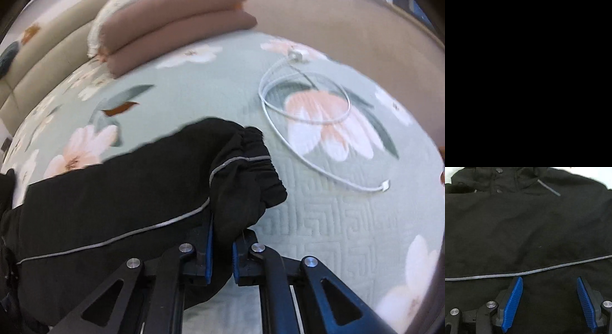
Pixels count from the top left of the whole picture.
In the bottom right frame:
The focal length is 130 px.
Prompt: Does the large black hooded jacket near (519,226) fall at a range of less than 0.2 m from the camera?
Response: Yep

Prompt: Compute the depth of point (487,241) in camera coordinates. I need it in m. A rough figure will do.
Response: 0.13 m

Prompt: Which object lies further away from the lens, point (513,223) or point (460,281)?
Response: Point (513,223)

